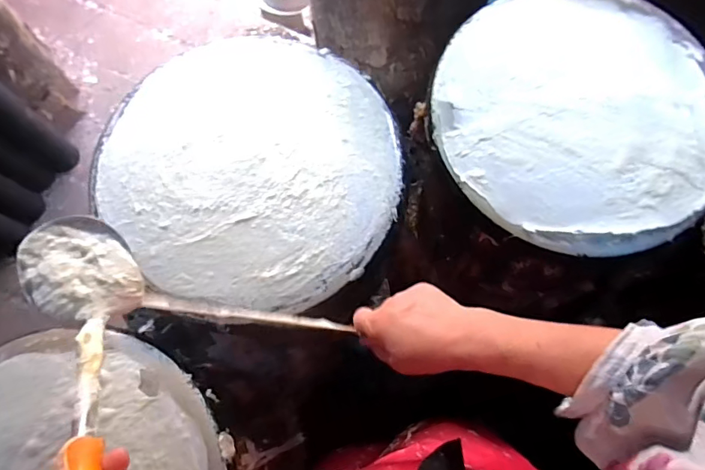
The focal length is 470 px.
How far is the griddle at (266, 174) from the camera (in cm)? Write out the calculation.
Opposite edges: (90, 174), (403, 174)
Real size ≈ 38.2 cm
Apparent size = 403 − 90 = 313 px
Distance = focal length × real size / apparent size = 470 × 38.2 / 313 = 57.4 cm
